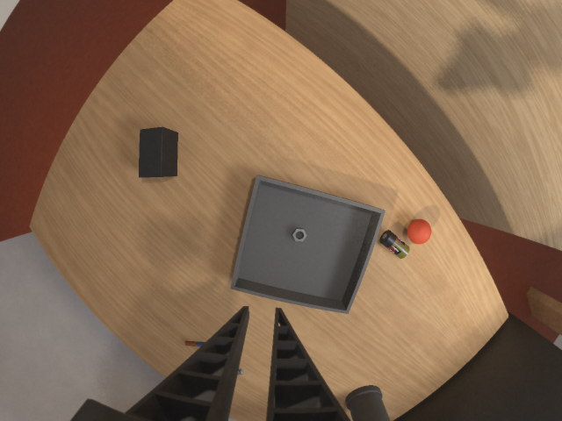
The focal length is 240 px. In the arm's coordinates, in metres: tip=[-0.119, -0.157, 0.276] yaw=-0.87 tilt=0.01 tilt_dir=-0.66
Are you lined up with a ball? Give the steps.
Ball: at (419, 231)
Where the gripper would land: (272, 237)
Gap right in the image ≈ 0.231 m
Gap up in the image ≈ 0.020 m
Image right, in the arm's axes = (cos(yaw), sin(yaw)) = (cos(-0.87), sin(-0.87)) = (0.645, -0.764)
Image up, in the arm's axes = (-sin(yaw), cos(yaw)) = (0.764, 0.645)
Move = gap right * image right + gap up * image up = 0.231 * (0.645, -0.764) + 0.020 * (0.764, 0.645) = (0.164, -0.164) m
Target = tip + move = (-0.119, -0.157) + (0.164, -0.164) = (0.045, -0.321) m
Distance to move = sqrt(0.164^2 + (-0.164)^2) = 0.232 m
Lined up (within 0.02 m)? 0.232 >= 0.02, so no
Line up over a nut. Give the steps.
Nut: at (299, 230)
Where the gripper would land: (272, 237)
Gap right in the image ≈ 0.041 m
Gap up in the image ≈ 0.014 m
Image right, in the arm's axes = (cos(yaw), sin(yaw)) = (cos(-0.87), sin(-0.87)) = (0.645, -0.764)
Image up, in the arm's axes = (-sin(yaw), cos(yaw)) = (0.764, 0.645)
Move = gap right * image right + gap up * image up = 0.041 * (0.645, -0.764) + 0.014 * (0.764, 0.645) = (0.037, -0.022) m
Target = tip + move = (-0.119, -0.157) + (0.037, -0.022) = (-0.082, -0.179) m
Distance to move = sqrt(0.037^2 + (-0.022)^2) = 0.043 m
Lined up before moving (within 0.02 m)? 0.043 >= 0.02, so no
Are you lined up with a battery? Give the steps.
Battery: at (394, 244)
Where the gripper would land: (272, 237)
Gap right in the image ≈ 0.195 m
Gap up in the image ≈ -0.005 m
Image right, in the arm's axes = (cos(yaw), sin(yaw)) = (cos(-0.87), sin(-0.87)) = (0.645, -0.764)
Image up, in the arm's axes = (-sin(yaw), cos(yaw)) = (0.764, 0.645)
Move = gap right * image right + gap up * image up = 0.195 * (0.645, -0.764) + (-0.005) * (0.764, 0.645) = (0.122, -0.152) m
Target = tip + move = (-0.119, -0.157) + (0.122, -0.152) = (0.003, -0.309) m
Distance to move = sqrt(0.122^2 + (-0.152)^2) = 0.195 m
Lined up (within 0.02 m)? 0.195 >= 0.02, so no
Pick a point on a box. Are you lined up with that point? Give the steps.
Box: at (158, 153)
Where the gripper would land: (272, 237)
Gap right in the image ≈ -0.163 m
Gap up in the image ≈ 0.129 m
Image right, in the arm's axes = (cos(yaw), sin(yaw)) = (cos(-0.87), sin(-0.87)) = (0.645, -0.764)
Image up, in the arm's axes = (-sin(yaw), cos(yaw)) = (0.764, 0.645)
Move = gap right * image right + gap up * image up = -0.163 * (0.645, -0.764) + 0.129 * (0.764, 0.645) = (-0.007, 0.208) m
Target = tip + move = (-0.119, -0.157) + (-0.007, 0.208) = (-0.126, 0.051) m
Distance to move = sqrt((-0.007)^2 + 0.208^2) = 0.208 m
Lined up (within 0.02 m)? 0.208 >= 0.02, so no
